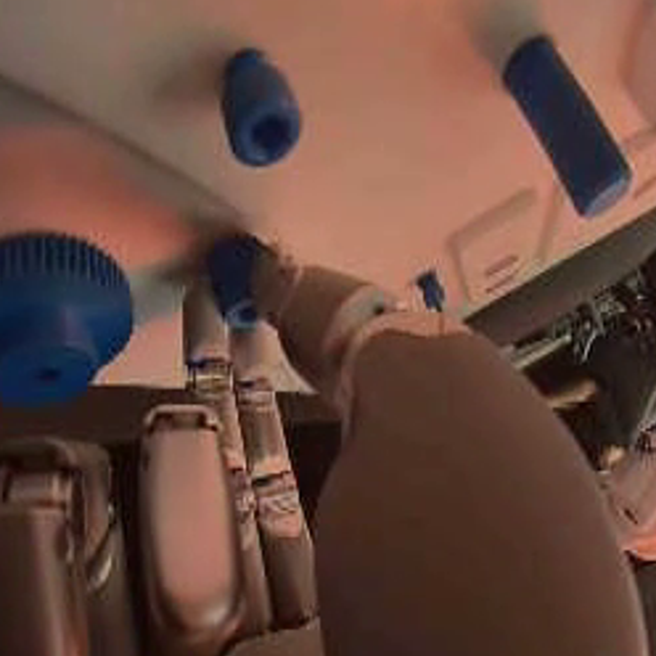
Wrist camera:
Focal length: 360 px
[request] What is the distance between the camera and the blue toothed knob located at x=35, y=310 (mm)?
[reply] About 80 millimetres.
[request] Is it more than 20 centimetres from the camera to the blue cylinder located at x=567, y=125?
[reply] No.
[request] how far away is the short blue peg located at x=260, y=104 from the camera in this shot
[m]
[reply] About 0.055 metres.
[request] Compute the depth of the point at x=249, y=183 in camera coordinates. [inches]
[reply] About 3.6 inches.
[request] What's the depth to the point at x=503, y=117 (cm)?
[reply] About 10.3 centimetres.
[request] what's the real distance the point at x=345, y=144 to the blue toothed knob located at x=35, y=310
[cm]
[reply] About 9.2 centimetres.
